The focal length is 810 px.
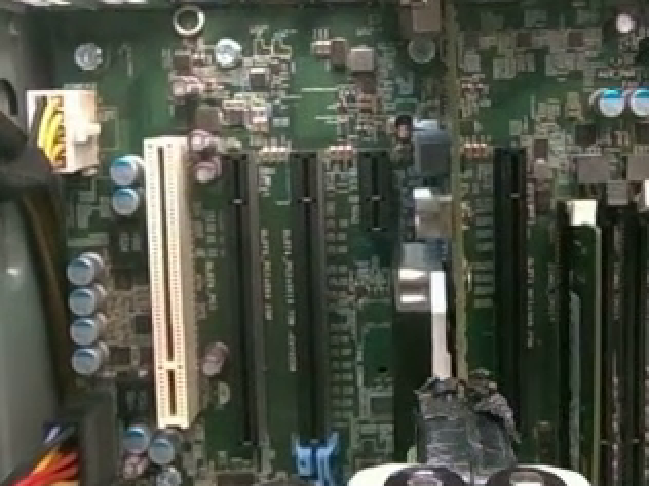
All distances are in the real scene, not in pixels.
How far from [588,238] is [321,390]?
0.093 meters

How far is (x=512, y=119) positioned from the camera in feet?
0.787

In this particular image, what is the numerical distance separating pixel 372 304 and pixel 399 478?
13.7 cm

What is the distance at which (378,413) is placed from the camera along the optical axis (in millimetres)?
259

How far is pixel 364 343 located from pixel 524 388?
2.03 inches

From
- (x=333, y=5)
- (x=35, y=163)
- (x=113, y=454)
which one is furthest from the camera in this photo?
(x=113, y=454)

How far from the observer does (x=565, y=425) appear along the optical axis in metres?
0.251

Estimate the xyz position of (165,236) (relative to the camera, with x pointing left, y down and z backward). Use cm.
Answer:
(4.6, -0.2, -24.4)

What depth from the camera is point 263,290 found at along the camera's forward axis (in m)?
0.255

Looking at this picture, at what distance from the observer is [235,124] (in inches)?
9.71

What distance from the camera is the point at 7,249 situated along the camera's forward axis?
24.2 cm

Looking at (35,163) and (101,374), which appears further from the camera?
(101,374)

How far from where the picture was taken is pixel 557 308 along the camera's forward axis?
246mm

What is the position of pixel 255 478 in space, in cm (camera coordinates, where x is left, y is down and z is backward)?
(2.1, 7.4, -26.6)

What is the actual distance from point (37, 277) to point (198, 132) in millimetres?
67

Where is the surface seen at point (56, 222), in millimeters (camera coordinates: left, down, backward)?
(79, -7, -252)

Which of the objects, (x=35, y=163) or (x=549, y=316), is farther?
(x=549, y=316)

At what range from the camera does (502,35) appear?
236 mm

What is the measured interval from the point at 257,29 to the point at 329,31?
0.022 meters

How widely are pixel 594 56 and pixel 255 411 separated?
0.489ft

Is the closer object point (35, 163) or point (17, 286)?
point (35, 163)

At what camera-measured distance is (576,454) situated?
25.0 cm

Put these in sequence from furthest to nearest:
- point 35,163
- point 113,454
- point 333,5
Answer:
point 113,454
point 333,5
point 35,163
